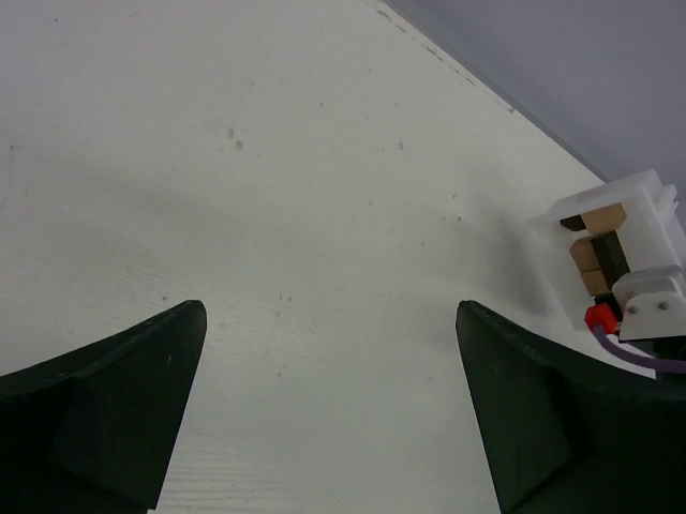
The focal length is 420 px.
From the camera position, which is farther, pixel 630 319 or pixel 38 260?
pixel 630 319

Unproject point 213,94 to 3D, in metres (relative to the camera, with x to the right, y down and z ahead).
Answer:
(-0.107, -0.130, 0.326)

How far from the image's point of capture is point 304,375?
13.08 inches

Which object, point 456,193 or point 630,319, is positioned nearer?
point 630,319

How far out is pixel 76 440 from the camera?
0.263 feet

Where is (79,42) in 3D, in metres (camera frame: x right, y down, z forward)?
(-0.181, -0.146, 0.277)

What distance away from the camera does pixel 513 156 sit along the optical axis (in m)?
0.567

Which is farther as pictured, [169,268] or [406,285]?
[406,285]

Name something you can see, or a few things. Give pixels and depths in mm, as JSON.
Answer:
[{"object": "tray", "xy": [643, 203], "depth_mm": 345}, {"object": "blocks", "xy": [596, 254], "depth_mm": 379}]

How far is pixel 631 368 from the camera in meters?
0.568

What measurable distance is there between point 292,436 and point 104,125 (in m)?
0.258

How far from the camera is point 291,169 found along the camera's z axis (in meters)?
0.356

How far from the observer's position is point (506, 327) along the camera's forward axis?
0.366 ft

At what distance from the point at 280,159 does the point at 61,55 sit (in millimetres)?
161

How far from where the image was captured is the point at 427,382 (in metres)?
0.407

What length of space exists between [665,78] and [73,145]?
686 mm

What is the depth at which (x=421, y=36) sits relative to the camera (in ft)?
1.616

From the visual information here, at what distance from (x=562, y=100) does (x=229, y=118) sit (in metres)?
0.502
